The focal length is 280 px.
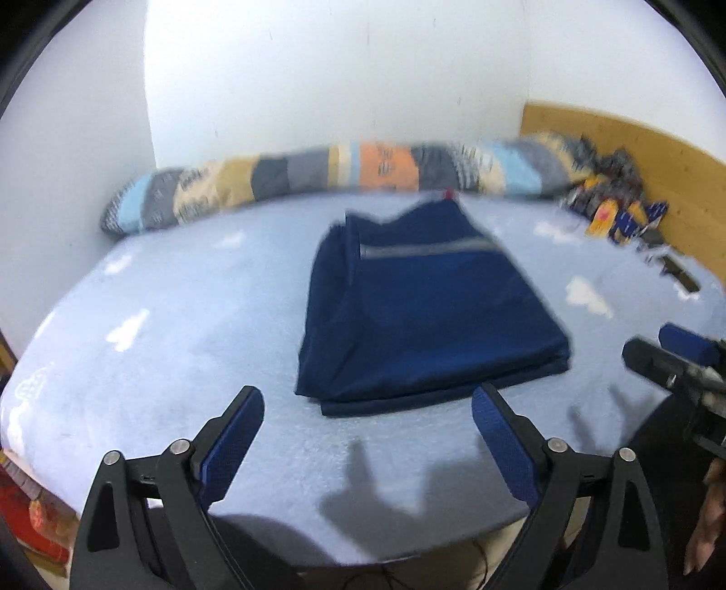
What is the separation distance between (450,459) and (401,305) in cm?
14.2

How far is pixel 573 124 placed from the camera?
875 millimetres

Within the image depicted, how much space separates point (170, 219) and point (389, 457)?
3.000 feet

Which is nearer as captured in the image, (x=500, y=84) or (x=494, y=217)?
(x=494, y=217)

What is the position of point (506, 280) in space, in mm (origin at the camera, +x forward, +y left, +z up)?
(289, -157, 30)

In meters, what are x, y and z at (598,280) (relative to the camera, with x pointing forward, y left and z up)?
(0.350, -0.383, 0.043)

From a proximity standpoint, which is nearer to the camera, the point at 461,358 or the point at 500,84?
the point at 461,358

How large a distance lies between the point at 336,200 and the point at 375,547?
2.385ft

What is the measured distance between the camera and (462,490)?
0.150 metres

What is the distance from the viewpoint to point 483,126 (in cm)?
126.5

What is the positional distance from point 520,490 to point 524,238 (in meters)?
0.529

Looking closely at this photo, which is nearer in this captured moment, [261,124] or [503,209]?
[503,209]

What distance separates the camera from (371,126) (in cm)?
121.9

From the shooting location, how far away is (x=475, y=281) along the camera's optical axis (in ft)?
0.947

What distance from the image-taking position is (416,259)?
0.328 meters

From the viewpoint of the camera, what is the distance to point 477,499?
14.4 cm

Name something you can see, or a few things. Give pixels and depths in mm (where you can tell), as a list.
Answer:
- bed (159, 363)
- long patchwork bolster (336, 177): 776 mm

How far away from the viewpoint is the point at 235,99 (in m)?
1.001
